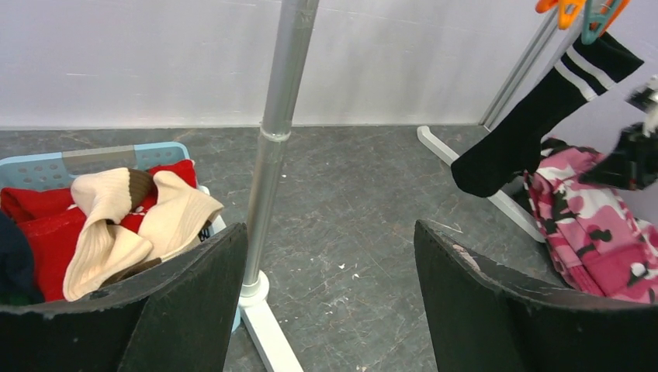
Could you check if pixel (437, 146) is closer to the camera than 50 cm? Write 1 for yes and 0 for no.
0
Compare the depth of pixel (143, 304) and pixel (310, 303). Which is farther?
pixel (310, 303)
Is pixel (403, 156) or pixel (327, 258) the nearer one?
pixel (327, 258)
